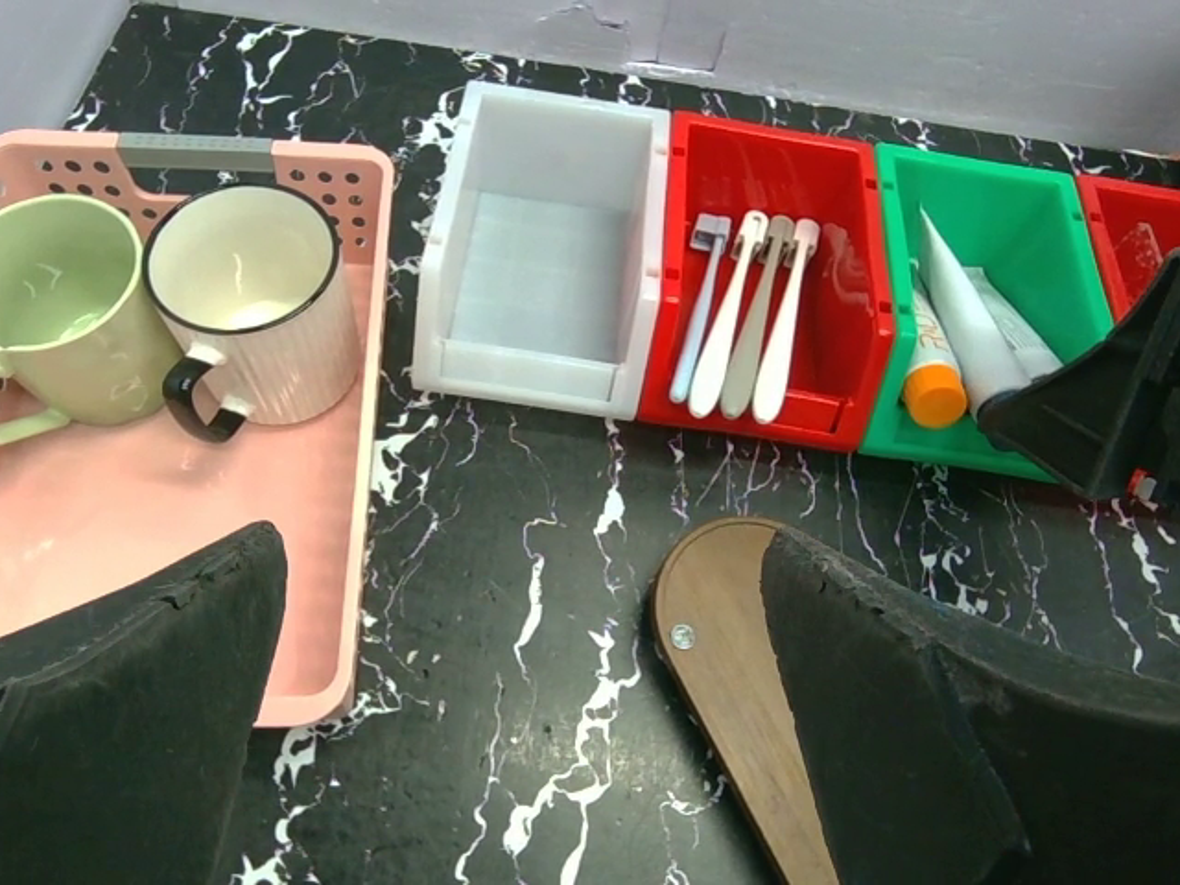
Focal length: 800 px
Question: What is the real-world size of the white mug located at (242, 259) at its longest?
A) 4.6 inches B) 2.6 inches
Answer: A)

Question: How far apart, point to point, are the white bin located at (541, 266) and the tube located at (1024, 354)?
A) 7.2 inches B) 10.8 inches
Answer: B)

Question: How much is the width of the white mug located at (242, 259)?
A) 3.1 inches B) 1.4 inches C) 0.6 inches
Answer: A)

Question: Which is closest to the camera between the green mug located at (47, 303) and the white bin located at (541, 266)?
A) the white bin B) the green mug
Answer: B)

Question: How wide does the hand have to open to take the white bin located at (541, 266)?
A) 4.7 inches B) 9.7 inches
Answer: A)

